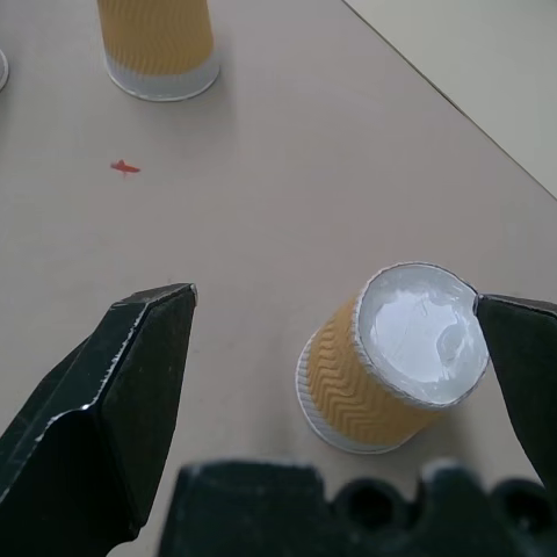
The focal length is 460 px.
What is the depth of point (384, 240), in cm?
27.0
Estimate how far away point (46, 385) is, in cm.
6.0
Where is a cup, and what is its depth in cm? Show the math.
Position in the image: (160, 55)
Endpoints: (105, 50), (214, 50)
Size in pixels = 214 - 105 = 109 px
Real size: about 6.4 cm
Depth = focal length * real size / size in pixels = 460 * 6.4 / 109 = 27.0 cm
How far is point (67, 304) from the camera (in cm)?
22.5
